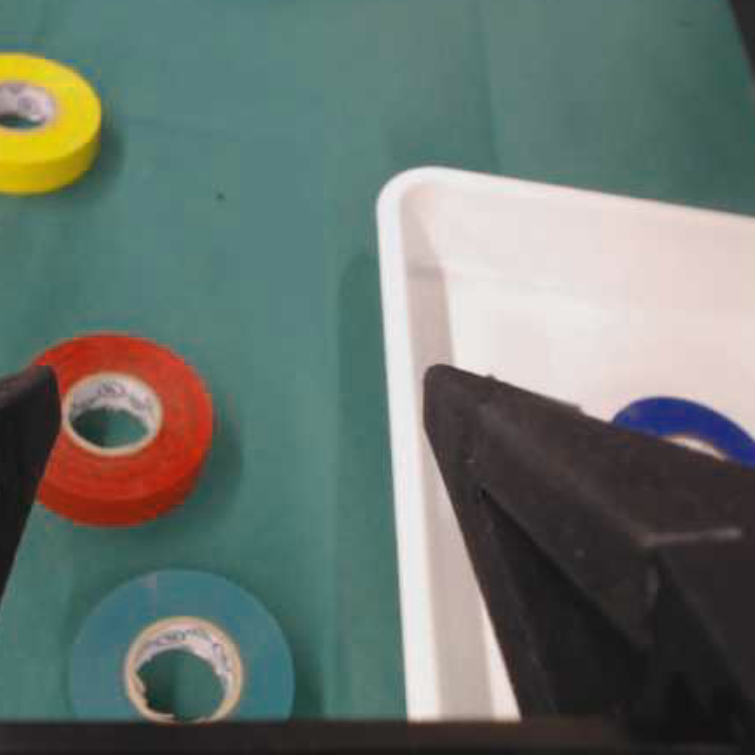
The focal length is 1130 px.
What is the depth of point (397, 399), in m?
0.402
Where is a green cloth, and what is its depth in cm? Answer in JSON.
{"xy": [277, 66], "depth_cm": 55.4}
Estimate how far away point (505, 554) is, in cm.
12.9
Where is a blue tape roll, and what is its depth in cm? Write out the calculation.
Position in the image: (200, 614)
Opposite edges: (73, 646), (287, 646)
Span in pixels = 287 - 73 = 214 px
True span ≈ 6.6 cm
Depth = focal length × true span / span in pixels = 1130 × 6.6 / 214 = 34.9 cm
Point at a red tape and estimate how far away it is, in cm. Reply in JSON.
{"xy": [106, 486], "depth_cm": 37.6}
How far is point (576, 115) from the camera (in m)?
0.578
